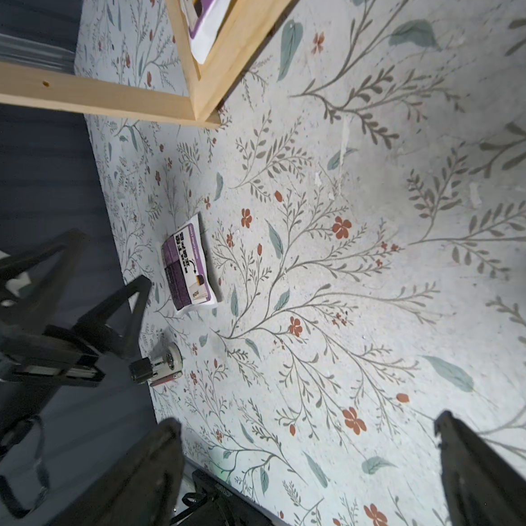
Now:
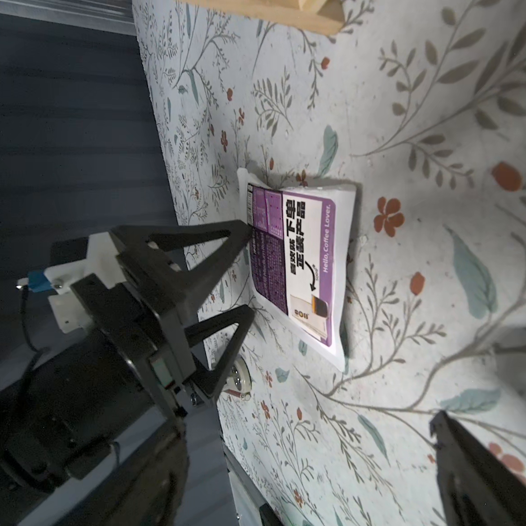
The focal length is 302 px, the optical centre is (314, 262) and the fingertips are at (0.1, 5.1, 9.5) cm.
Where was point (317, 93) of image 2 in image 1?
[212, 155]
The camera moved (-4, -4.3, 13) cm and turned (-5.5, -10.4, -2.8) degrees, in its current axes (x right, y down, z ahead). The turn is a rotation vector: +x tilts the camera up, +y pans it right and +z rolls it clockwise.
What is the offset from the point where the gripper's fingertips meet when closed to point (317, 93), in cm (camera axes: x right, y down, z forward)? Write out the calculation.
Match in image 1: (212, 155)
Lens distortion: small
With the camera's turn undone = (212, 155) rotated by (5.5, 10.4, 2.8) degrees = (273, 123)
Disparity in x = 273 - 317 = -44 px
Pixels from centre = 273 - 314 = -41 px
Depth = (focal length * move right - pixels from centre * move ahead) / disparity = (302 * (-4) - (-41) * 13) / (-44) = (-1208 - (-533)) / (-44) = -675 / (-44) = 15.3 cm
Right of the camera ≈ 0.2 cm
Down from the camera ≈ -7.9 cm
From the fingertips = (right, down, depth) - fingertips = (0.2, -7.9, 15.3) - (0.1, 5.1, 9.5) = (0.1, -13.0, 5.8) cm
Between the fingers? no
